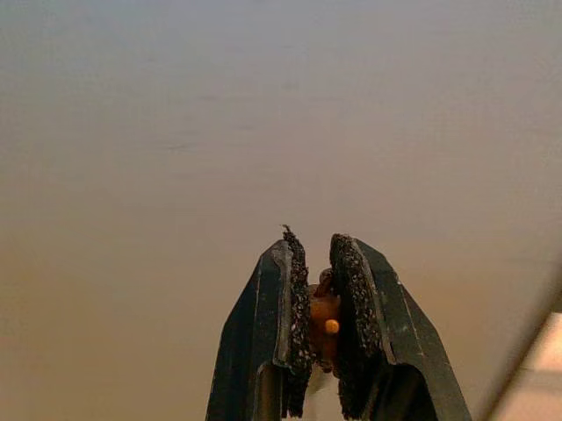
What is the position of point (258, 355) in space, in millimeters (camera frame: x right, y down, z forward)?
(-4, 28, 67)

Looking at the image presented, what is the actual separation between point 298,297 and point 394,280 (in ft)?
0.078

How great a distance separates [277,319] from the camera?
0.073 meters

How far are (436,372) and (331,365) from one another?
31 millimetres

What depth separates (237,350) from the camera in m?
0.070

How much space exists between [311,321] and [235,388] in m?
0.029

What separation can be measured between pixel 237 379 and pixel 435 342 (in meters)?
0.040

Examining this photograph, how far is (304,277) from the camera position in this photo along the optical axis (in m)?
0.087

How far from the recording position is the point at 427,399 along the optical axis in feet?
0.207

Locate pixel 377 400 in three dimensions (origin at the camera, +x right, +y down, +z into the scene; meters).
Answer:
(0.020, 0.040, 0.073)

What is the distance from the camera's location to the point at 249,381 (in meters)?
0.064

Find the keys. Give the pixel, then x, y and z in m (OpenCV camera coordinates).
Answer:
[326, 320], at (0.011, 0.028, 0.087)

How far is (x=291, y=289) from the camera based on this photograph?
81 millimetres

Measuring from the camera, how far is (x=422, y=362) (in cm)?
6.6

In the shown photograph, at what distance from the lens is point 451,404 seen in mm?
63
